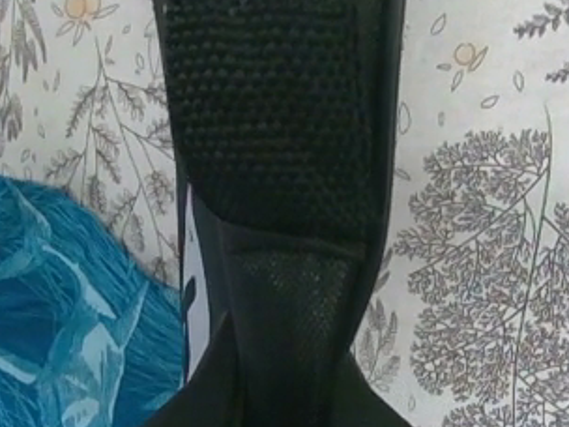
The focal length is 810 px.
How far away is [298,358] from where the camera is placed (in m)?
0.11

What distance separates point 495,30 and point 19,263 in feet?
0.72

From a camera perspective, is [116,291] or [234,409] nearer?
[234,409]

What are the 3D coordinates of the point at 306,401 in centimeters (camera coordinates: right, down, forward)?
(0.3, 2.3, 9.9)

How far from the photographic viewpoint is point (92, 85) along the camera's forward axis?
0.35 metres

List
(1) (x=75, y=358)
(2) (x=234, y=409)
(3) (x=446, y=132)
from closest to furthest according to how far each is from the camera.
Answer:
(2) (x=234, y=409) < (3) (x=446, y=132) < (1) (x=75, y=358)

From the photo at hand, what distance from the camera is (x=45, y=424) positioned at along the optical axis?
1.094 ft

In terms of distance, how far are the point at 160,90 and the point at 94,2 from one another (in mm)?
47

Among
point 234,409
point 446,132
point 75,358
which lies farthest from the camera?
point 75,358

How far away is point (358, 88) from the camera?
108mm

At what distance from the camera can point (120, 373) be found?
33.8 cm

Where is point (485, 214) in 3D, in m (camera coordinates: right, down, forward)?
(0.074, 0.000, 0.297)

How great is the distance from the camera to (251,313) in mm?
113

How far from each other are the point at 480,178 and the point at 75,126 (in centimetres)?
17.4

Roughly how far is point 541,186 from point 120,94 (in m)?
0.17

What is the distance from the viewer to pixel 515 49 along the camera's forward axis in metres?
0.28

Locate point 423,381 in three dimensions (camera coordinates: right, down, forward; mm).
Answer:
(55, 66, 317)

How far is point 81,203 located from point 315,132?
267 millimetres

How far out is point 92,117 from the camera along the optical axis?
1.143 ft

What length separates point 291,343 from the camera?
0.354ft
